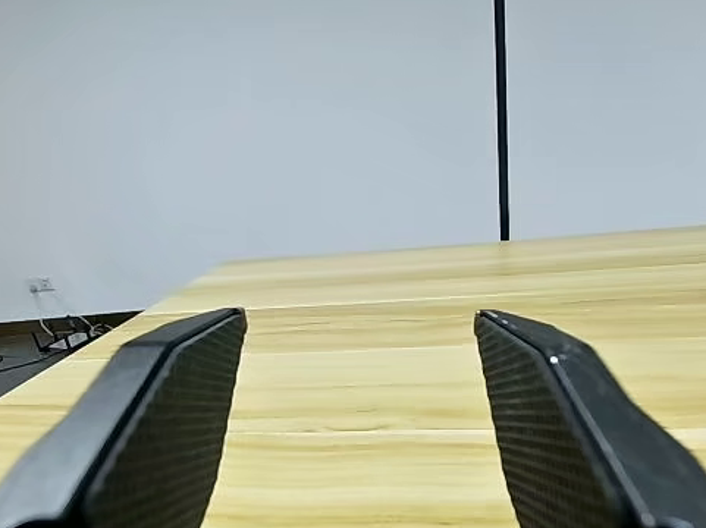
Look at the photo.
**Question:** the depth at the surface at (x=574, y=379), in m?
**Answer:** About 0.063 metres from the camera.

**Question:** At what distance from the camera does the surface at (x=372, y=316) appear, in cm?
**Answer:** It's roughly 51.1 centimetres from the lens.

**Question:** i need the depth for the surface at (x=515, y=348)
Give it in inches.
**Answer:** 3.0 inches.

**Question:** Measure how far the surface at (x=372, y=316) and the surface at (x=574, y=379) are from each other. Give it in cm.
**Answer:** Roughly 45.1 centimetres in a straight line.

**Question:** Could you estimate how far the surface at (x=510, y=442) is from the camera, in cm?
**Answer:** About 8.0 centimetres.

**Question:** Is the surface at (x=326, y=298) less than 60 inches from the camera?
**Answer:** yes

